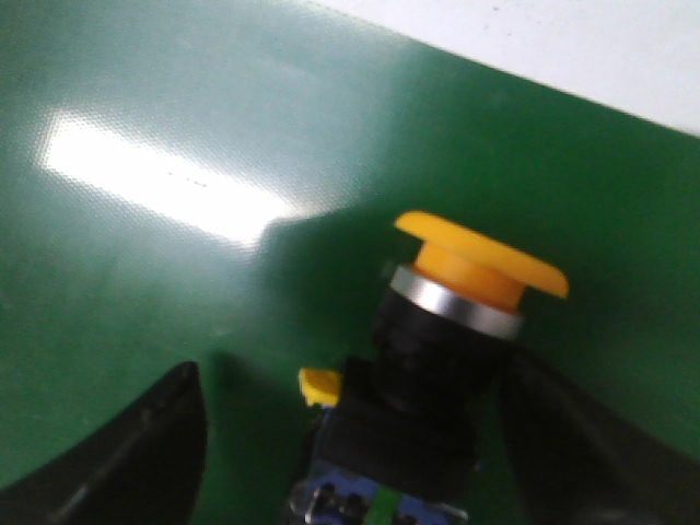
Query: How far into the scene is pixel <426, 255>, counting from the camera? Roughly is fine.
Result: 5 in.
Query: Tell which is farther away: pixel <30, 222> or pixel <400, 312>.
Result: Pixel <30, 222>.
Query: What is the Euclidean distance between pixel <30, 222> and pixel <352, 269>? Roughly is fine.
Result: 3 in.
